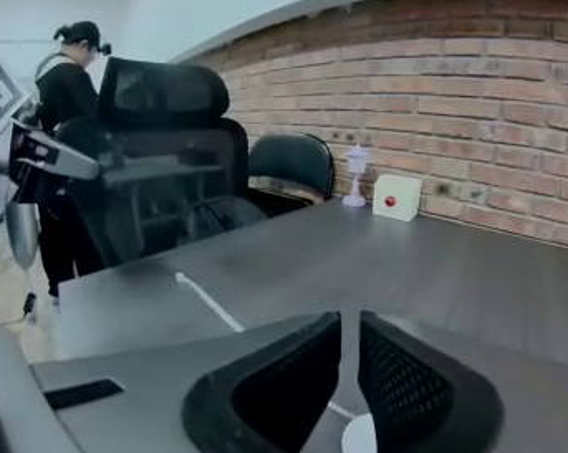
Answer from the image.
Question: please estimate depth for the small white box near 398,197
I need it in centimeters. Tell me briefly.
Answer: It's 62.3 centimeters away.

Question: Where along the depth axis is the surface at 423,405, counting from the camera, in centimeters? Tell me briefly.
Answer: Somewhere near 6.5 centimeters.

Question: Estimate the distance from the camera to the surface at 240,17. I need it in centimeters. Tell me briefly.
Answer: Roughly 88.8 centimeters from the viewpoint.

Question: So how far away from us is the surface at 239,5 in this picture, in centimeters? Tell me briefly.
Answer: I'd estimate 87.9 centimeters.

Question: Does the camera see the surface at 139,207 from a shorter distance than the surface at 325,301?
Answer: Nope.

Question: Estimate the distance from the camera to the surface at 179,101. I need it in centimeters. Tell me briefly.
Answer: Looks like 62.5 centimeters.

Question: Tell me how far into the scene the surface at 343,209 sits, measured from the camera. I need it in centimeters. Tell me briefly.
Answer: The surface at 343,209 sits about 73.9 centimeters away.

